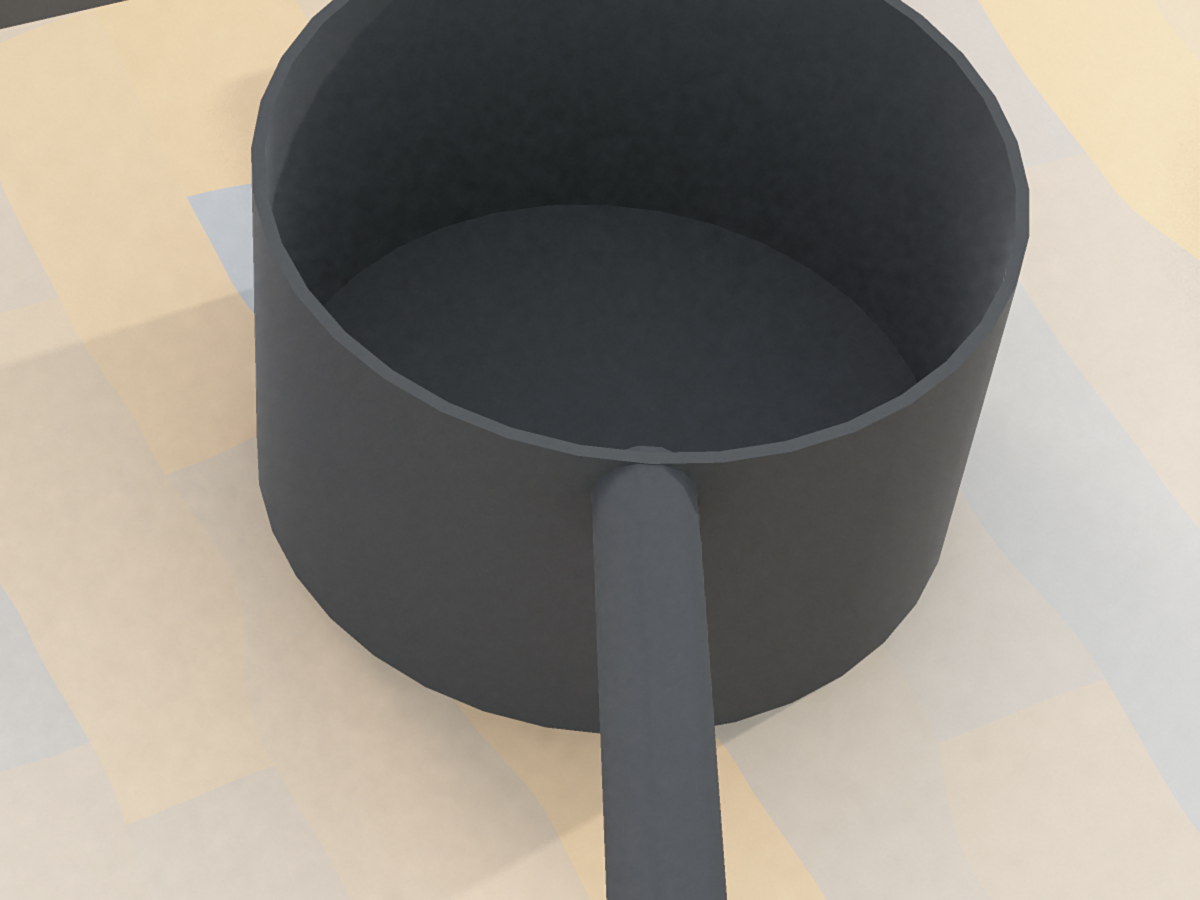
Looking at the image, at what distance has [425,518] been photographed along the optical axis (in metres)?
0.784

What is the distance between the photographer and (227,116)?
0.943 metres

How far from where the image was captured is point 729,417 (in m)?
0.884

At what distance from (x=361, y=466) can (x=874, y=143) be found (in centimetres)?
16.5

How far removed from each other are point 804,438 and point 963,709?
0.107 meters

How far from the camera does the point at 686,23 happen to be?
882 mm

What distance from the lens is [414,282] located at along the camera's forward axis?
90.4cm

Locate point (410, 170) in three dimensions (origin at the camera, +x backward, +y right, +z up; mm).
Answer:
(-895, -46, 67)

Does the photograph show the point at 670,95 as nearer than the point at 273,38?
Yes

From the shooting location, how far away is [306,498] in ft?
2.688

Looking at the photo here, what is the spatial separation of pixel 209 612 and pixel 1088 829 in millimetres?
202

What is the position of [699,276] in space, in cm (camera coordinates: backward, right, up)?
(-91.4, 2.5, 4.3)

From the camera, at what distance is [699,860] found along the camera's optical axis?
2.179 feet

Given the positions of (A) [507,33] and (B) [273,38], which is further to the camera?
(B) [273,38]

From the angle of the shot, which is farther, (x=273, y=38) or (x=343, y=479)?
(x=273, y=38)

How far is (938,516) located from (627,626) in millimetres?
137

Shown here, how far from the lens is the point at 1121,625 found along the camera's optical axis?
85.7cm
